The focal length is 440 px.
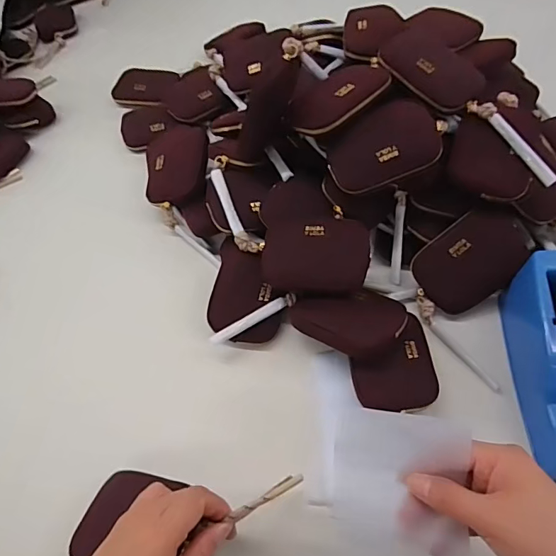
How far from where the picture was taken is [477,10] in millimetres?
1274

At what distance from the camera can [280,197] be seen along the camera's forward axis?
522 millimetres

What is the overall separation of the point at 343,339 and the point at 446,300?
12.8cm

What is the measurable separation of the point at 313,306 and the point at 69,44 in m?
0.87

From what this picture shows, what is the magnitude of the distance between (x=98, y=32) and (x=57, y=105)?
0.30 meters

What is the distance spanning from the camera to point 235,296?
19.97 inches

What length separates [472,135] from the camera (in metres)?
0.47

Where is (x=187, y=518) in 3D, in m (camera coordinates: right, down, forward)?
(-0.064, 0.170, 0.310)

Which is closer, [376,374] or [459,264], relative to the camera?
[376,374]

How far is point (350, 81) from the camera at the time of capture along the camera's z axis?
0.49 m

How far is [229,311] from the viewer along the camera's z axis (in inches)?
19.83

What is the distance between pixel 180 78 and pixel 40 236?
0.38m

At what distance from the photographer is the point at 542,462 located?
0.39 m

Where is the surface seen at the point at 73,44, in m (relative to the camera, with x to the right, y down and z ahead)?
(-0.431, -0.491, 0.980)

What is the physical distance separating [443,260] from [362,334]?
12.9cm

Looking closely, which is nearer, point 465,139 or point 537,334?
point 537,334

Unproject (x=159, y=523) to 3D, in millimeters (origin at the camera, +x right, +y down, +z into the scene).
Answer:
(-81, 169, 303)

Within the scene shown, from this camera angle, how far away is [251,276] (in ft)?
1.67

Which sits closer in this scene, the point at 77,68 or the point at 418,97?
the point at 418,97

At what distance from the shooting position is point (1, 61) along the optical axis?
2.971 feet

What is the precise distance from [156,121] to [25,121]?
9.38 inches

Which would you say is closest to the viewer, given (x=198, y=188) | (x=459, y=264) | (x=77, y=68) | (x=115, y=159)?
(x=459, y=264)

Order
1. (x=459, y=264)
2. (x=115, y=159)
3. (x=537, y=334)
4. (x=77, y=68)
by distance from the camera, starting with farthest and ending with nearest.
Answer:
(x=77, y=68) > (x=115, y=159) > (x=459, y=264) > (x=537, y=334)
